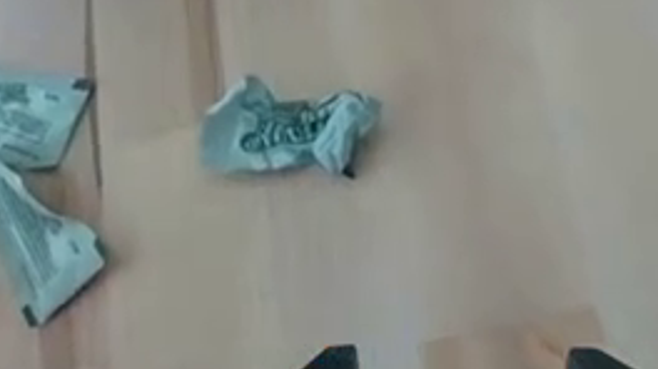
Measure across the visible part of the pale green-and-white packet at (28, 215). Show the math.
Actual span ≈ 4.6 cm
Endpoints: (2, 163), (71, 298)
Span in the image = √((71 - 2)² + (298 - 163)²) = 152 px
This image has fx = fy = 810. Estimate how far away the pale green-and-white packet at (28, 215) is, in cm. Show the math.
Distance = focal length × actual span / span in the image = 810 × 4.6 / 152 = 24.5 cm
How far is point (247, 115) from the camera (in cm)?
22.3
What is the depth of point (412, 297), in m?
0.20
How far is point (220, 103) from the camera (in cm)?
21.9
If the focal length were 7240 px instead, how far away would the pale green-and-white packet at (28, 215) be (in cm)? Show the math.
Distance = focal length × actual span / span in the image = 7240 × 4.6 / 152 = 219.1 cm
